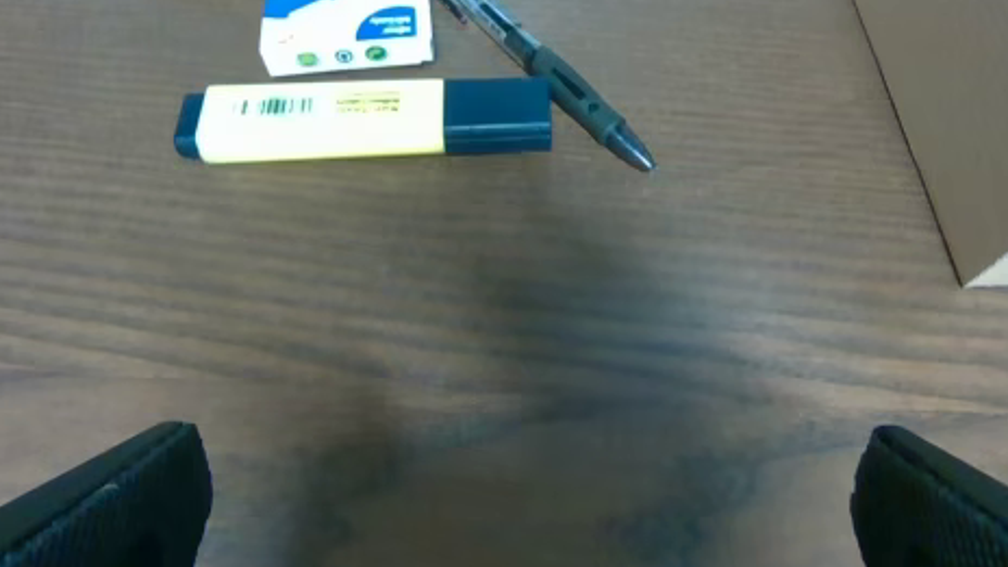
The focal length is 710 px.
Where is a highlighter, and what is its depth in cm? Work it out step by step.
Position in the image: (292, 122)
Edges: (178, 125), (549, 112)
Size in pixels = sqrt((549 - 178)^2 + (125 - 112)^2) = 371 px
Physical size ≈ 11.4 cm
Depth = focal length * physical size / size in pixels = 710 * 11.4 / 371 = 21.8 cm
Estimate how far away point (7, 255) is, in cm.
20.5
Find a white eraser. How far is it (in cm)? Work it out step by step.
Position in the image: (335, 29)
Edges: (262, 34), (429, 23)
Size in pixels = sqrt((429 - 262)^2 + (34 - 23)^2) = 167 px
Physical size ≈ 5.5 cm
Depth = focal length * physical size / size in pixels = 710 * 5.5 / 167 = 23.4 cm
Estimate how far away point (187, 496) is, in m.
0.091
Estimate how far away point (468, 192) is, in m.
0.220
